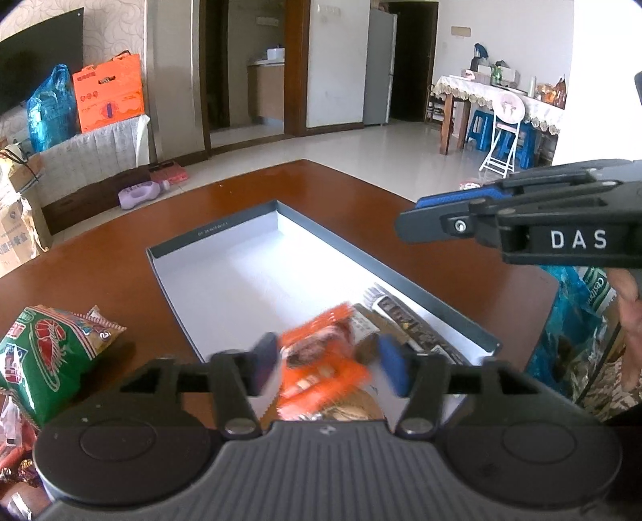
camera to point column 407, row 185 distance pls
About 1.85m.
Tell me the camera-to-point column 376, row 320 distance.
About 0.23m.
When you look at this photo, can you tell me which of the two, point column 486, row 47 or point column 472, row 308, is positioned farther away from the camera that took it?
Point column 486, row 47.
